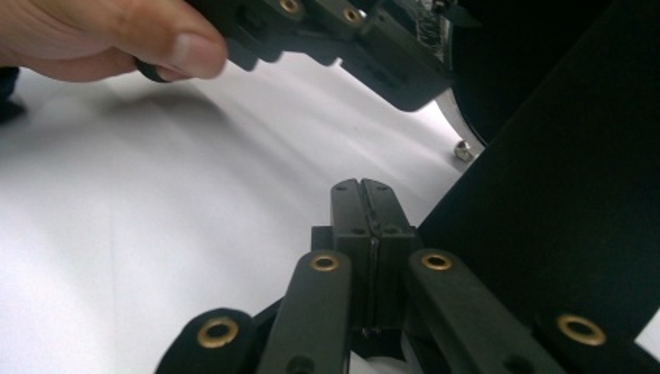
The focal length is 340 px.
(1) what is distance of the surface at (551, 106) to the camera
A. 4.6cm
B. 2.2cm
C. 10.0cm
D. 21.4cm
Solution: C
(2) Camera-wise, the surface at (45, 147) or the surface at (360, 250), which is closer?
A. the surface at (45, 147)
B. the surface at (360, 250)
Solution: B
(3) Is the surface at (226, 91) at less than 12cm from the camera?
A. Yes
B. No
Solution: B
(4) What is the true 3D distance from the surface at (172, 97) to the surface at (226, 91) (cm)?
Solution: 3.1cm
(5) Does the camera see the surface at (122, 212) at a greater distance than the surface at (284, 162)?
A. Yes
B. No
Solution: B
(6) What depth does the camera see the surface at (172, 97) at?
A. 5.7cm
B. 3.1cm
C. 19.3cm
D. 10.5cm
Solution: C
